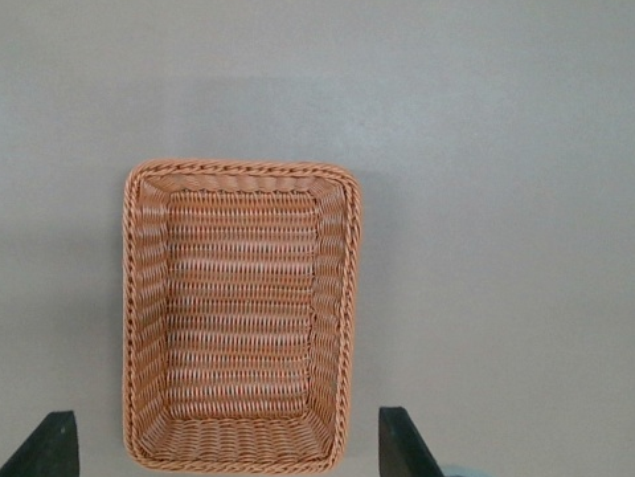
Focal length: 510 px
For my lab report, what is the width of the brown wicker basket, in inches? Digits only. 9.4
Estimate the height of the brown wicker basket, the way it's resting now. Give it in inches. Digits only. 2.4
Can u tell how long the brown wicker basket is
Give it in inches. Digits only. 13.3
